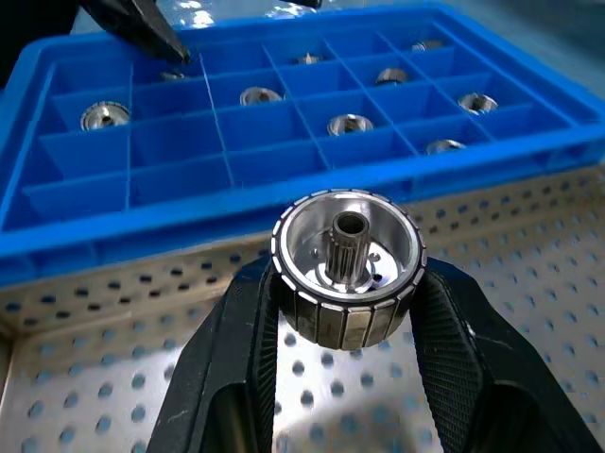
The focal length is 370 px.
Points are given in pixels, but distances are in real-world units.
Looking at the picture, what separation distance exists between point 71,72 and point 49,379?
24.5 centimetres

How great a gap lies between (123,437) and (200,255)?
84 mm

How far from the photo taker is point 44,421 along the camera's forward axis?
0.519 ft

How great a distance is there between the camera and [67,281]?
0.540 feet

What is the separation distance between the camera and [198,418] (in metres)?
0.053

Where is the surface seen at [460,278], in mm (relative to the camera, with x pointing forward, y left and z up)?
(78, -34, -11)

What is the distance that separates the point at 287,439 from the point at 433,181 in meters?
0.146

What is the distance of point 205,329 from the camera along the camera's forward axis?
2.68 inches

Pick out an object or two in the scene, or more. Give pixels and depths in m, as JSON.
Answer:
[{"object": "metal rollers", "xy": [347, 255], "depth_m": 0.083}]

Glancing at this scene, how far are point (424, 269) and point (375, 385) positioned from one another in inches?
4.46

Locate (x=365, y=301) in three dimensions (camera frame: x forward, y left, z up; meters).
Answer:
(0.078, -0.014, -0.015)

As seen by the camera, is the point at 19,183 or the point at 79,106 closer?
the point at 19,183

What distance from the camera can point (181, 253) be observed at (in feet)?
0.569

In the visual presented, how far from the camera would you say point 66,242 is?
153mm

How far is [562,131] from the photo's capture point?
0.711ft

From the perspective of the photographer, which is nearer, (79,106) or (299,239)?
(299,239)

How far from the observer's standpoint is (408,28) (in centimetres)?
35.4

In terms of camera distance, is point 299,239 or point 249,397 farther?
point 299,239
